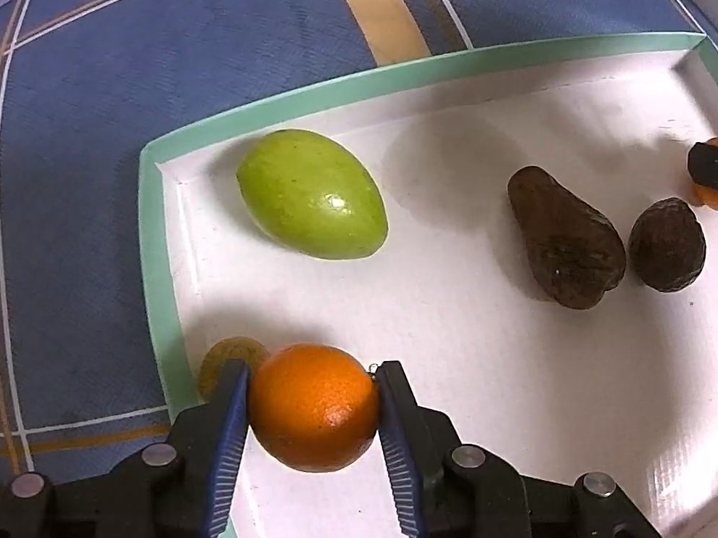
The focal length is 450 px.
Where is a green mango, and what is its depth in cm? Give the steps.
Pixel: (311, 193)
Edge pixels: (247, 152), (383, 243)
Apparent size = sqrt((383 - 247)**2 + (243 - 152)**2) = 164 px
Physical size ~ 5.3 cm
Distance from the camera = focal length * physical size / apparent size = 450 * 5.3 / 164 = 14.5 cm
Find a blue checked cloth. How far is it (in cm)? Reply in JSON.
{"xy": [68, 150], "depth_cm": 18.6}
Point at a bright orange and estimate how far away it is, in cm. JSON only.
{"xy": [314, 407], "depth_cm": 10.0}
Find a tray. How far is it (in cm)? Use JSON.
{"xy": [228, 125], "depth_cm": 15.2}
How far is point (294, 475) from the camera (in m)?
0.141
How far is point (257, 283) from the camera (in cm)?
16.1
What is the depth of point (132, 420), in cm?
15.3
